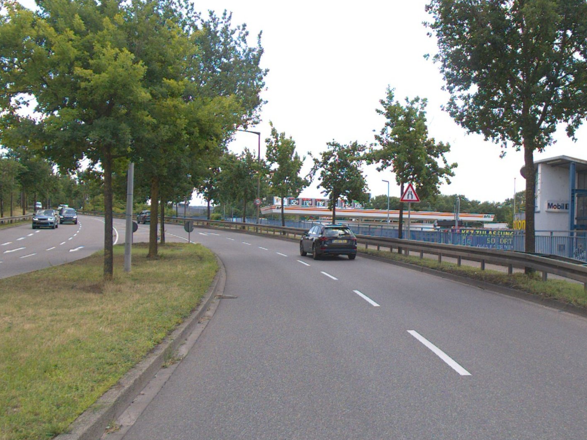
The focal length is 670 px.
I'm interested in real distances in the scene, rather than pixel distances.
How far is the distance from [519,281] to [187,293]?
23.9 ft

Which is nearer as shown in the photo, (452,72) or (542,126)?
(542,126)

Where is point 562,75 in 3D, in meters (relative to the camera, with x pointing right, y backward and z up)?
(6.19, -15.23, 3.16)

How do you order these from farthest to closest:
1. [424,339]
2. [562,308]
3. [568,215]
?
[568,215], [562,308], [424,339]

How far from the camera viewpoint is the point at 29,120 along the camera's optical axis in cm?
1338

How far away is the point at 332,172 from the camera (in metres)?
41.4

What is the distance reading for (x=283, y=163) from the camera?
169ft

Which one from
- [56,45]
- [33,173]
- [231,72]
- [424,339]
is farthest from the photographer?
[33,173]

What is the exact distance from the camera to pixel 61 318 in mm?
10252

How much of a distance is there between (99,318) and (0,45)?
647cm

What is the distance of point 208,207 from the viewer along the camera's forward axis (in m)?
76.0

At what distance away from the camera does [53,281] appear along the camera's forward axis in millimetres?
16587

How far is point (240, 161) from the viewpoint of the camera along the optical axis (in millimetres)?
64398

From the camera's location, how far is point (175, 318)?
9.62m

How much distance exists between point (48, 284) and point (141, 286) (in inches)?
93.0

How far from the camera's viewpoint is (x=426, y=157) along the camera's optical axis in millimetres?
26997

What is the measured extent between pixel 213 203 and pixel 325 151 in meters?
39.6

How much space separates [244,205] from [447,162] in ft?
122

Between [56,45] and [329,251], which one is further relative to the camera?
[329,251]

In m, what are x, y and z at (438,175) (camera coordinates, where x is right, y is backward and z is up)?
(6.23, -28.66, 1.80)

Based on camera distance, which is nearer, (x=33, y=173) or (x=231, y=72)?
(x=231, y=72)

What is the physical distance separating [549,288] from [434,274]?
659cm

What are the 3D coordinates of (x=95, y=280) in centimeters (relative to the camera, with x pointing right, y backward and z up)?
(-467, -1607, -136)
